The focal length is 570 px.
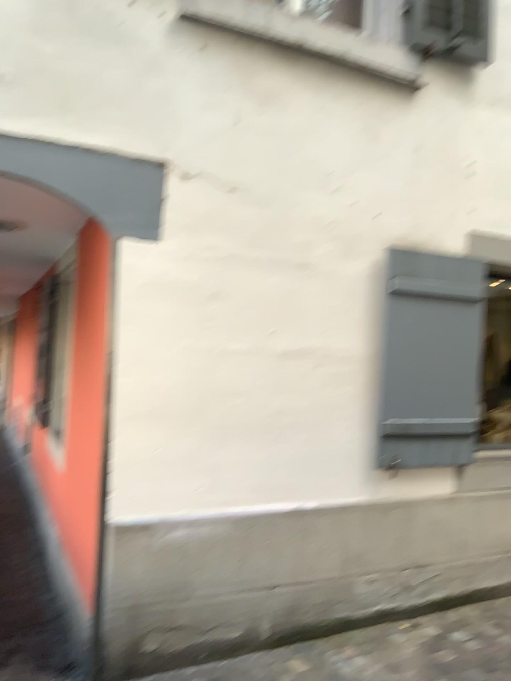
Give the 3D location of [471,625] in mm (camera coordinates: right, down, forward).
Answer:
(1180, 1578, 3127)

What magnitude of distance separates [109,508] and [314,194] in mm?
1855

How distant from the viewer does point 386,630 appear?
3.05 meters

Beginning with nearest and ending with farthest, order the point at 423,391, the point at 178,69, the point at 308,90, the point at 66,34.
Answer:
the point at 66,34
the point at 178,69
the point at 308,90
the point at 423,391

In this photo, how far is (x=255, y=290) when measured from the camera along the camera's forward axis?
9.40 ft

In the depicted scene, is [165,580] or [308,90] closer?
[165,580]

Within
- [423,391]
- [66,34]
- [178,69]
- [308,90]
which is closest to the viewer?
[66,34]

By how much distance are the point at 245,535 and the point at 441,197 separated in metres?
2.21

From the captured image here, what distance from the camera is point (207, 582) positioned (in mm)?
2695

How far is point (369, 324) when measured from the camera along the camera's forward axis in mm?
3145

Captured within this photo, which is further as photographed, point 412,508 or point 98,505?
point 412,508

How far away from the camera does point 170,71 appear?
2664mm

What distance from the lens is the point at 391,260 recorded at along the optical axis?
313 centimetres

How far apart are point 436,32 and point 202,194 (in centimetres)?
174

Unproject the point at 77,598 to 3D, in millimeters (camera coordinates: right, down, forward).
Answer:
(-928, 1346, 2939)

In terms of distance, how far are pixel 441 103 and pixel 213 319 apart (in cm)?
193

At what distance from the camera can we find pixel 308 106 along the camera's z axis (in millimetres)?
2979

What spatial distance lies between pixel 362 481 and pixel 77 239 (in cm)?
207

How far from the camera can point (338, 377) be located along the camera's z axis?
3.06m

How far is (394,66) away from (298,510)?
2474 mm

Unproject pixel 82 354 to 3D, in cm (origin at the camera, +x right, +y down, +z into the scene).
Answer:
(-78, 7, 255)

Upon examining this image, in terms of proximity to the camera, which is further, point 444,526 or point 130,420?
point 444,526

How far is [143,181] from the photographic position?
8.68ft
